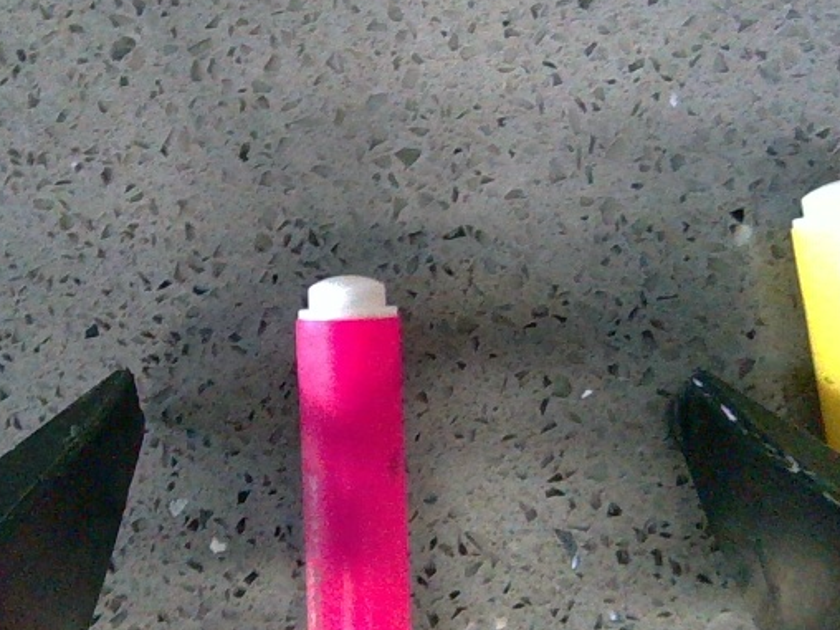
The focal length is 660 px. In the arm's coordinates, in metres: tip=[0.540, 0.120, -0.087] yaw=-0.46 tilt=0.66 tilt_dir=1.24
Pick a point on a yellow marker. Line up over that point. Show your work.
Yellow marker: at (834, 230)
Spot straight below the gripper: (396, 393)
Error right in the picture: about 0.063 m
Error up in the picture: about 0.023 m
Picture right, in the arm's axes = (cos(yaw), sin(yaw)) = (cos(-0.46), sin(-0.46)) = (0.896, -0.444)
Picture up, in the arm's axes = (-sin(yaw), cos(yaw)) = (0.444, 0.896)
Move = error right * picture right + error up * picture up = 0.063 * (0.896, -0.444) + 0.023 * (0.444, 0.896) = (0.067, -0.007) m
New position = tip + move = (0.540, 0.120) + (0.067, -0.007) = (0.607, 0.113) m
Length of the move = sqrt(0.067^2 + (-0.007)^2) = 0.067 m
Lined up before moving (within 0.02 m)? 0.067 >= 0.02, so no
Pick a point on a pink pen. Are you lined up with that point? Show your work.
Pink pen: at (349, 346)
Spot straight below the gripper: (396, 393)
Error right in the picture: about -0.007 m
Error up in the picture: about 0.007 m
Picture right, in the arm's axes = (cos(yaw), sin(yaw)) = (cos(-0.46), sin(-0.46)) = (0.896, -0.444)
Picture up, in the arm's axes = (-sin(yaw), cos(yaw)) = (0.444, 0.896)
Move = error right * picture right + error up * picture up = -0.007 * (0.896, -0.444) + 0.007 * (0.444, 0.896) = (-0.003, 0.009) m
New position = tip + move = (0.540, 0.120) + (-0.003, 0.009) = (0.537, 0.129) m
Length of the move = sqrt((-0.003)^2 + 0.009^2) = 0.009 m
Lined up (within 0.02 m)? 0.009 < 0.02, so yes
